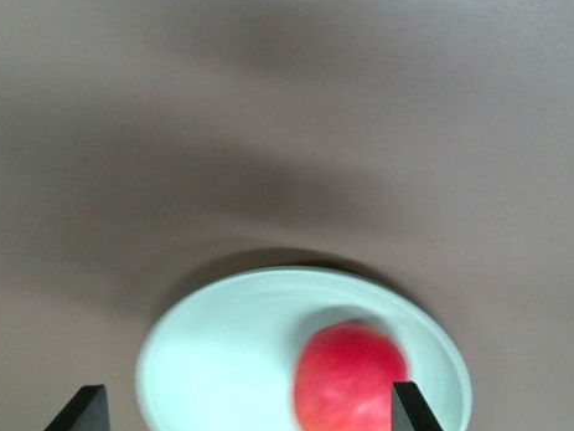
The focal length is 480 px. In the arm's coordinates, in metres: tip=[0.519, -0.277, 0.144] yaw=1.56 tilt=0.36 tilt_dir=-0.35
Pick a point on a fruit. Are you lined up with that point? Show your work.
Fruit: at (348, 367)
Going straight down, the gripper lands at: (290, 208)
Gap right in the image: about 0.038 m
Gap up in the image: about -0.072 m
Image right, in the arm's axes = (cos(yaw), sin(yaw)) = (cos(1.56), sin(1.56)) = (0.011, 1.000)
Image up, in the arm's axes = (-sin(yaw), cos(yaw)) = (-1.000, 0.011)
Move = gap right * image right + gap up * image up = 0.038 * (0.011, 1.000) + (-0.072) * (-1.000, 0.011) = (0.072, 0.037) m
Goal = tip + move = (0.519, -0.277) + (0.072, 0.037) = (0.591, -0.240) m
Distance to move = sqrt(0.072^2 + 0.037^2) = 0.081 m
Lined up (within 0.02 m)? 0.081 >= 0.02, so no
